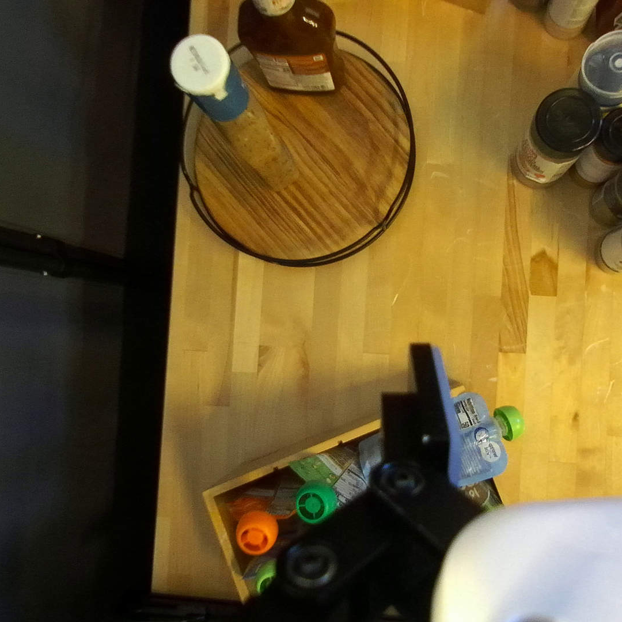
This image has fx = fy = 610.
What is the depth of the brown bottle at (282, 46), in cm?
54.3
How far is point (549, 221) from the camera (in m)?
0.629
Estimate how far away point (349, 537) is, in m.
0.101
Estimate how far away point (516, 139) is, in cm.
63.5
